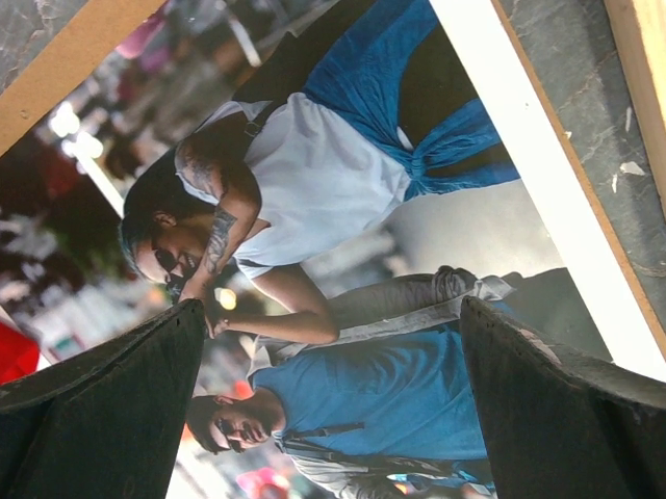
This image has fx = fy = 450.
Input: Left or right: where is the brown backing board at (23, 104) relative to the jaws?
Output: left
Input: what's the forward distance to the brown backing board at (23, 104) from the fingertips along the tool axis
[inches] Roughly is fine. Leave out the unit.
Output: 4
